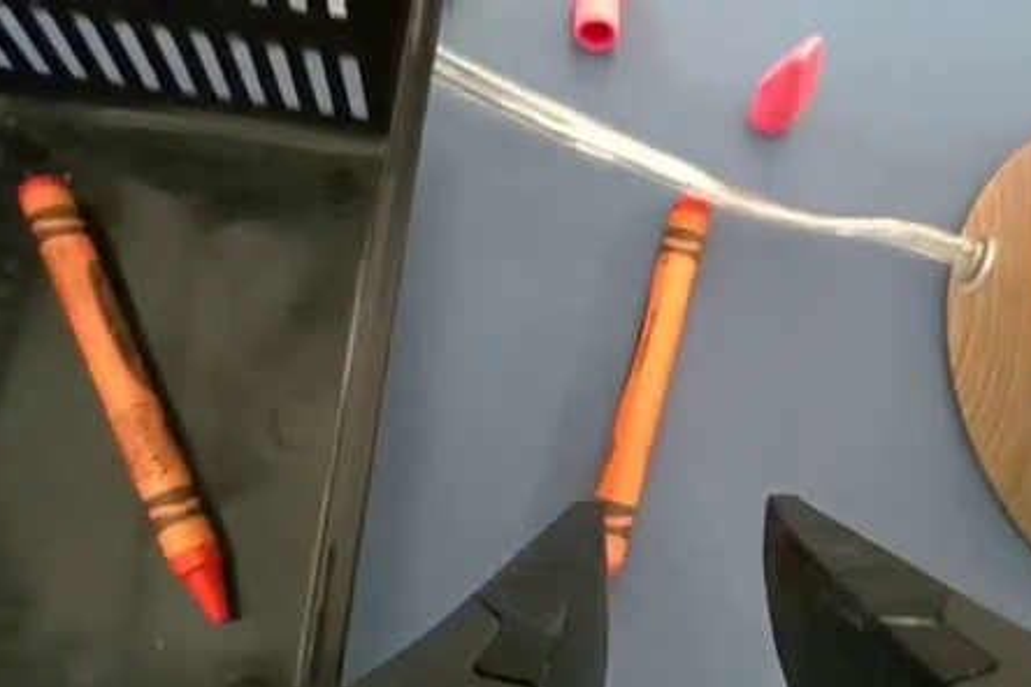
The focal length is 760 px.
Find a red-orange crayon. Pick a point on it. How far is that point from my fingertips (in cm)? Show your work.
Where the fingertips would meet: at (682, 544), depth ≈ 10.9 cm
Red-orange crayon: at (114, 395), depth ≈ 14.0 cm
Forward = object depth - fingertip depth = 14.0 - 10.9 = 3.1 cm
Right of the fingertips ≈ -10.2 cm
Down from the fingertips ≈ -2.2 cm
Total distance = √(forward² + right² + down²) = √(3.1² + (-10.2)² + (-2.2)²) = 10.9 cm
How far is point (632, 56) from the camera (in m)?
0.18
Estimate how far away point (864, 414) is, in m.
0.17
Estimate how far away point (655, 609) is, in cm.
15.3
